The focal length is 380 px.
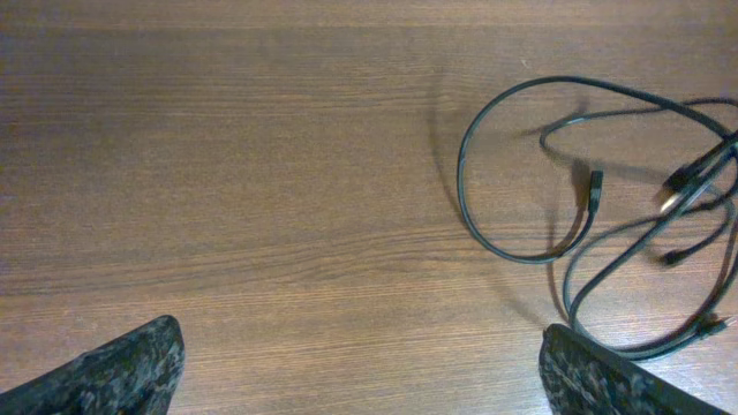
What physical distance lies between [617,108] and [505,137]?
0.481 feet

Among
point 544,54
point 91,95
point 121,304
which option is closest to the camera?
point 121,304

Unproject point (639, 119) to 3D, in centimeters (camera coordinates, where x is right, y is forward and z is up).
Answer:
(31.3, 43.0, 10.3)

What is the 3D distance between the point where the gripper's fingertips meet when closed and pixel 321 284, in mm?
265

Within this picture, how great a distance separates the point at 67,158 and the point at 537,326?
0.484 metres

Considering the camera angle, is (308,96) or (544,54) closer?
(308,96)

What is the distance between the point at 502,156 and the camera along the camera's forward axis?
402 millimetres

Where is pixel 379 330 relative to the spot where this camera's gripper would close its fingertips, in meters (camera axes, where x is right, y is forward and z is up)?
(0.010, 0.254, -0.080)

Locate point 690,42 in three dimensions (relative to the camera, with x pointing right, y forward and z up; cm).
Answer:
(40.0, 46.3, 20.7)

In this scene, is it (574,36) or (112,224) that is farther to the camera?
(574,36)

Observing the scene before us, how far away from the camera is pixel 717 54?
0.462 meters

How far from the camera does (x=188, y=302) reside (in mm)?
338

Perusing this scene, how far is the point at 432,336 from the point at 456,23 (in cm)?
34.8

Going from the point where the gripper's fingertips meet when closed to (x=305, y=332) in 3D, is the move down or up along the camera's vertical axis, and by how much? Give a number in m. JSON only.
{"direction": "down", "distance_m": 0.080}

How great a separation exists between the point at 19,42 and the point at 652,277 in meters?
0.695

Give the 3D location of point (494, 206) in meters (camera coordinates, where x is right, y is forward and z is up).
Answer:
(0.129, 0.388, 0.001)

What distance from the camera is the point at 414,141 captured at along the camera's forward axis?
0.396 metres

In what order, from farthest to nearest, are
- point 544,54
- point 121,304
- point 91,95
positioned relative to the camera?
point 544,54 > point 91,95 > point 121,304

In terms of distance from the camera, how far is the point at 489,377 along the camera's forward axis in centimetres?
35.0

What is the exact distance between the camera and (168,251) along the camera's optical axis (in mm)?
346

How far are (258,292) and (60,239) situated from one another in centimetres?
18.7

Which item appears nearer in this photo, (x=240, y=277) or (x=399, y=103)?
(x=240, y=277)

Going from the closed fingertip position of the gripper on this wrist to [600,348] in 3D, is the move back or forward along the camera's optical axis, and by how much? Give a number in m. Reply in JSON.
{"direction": "back", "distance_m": 0.017}

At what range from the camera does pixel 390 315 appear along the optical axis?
353 mm

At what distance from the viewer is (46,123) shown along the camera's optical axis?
1.186 feet

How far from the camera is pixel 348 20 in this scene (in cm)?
42.1

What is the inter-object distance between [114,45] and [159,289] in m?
0.260
